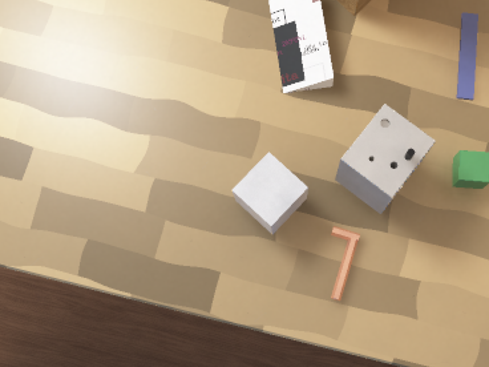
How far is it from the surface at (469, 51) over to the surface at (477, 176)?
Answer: approximately 5.4 in
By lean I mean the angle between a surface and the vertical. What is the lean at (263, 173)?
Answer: approximately 90 deg
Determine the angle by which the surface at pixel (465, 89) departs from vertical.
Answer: approximately 89 deg
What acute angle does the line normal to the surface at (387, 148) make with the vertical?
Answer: approximately 0 deg
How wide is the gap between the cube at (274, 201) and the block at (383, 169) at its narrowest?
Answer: approximately 1.3 in
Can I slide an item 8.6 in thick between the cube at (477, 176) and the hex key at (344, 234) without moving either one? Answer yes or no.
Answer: no
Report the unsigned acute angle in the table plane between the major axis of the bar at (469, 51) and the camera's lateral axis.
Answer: approximately 83 deg
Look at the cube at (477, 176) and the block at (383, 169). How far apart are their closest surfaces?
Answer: approximately 1.3 in
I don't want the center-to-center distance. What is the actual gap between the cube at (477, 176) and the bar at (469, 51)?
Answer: approximately 2.4 in
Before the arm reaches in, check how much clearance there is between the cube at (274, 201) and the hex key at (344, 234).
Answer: approximately 1.4 in
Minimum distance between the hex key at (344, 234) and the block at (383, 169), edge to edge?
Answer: approximately 1.1 in
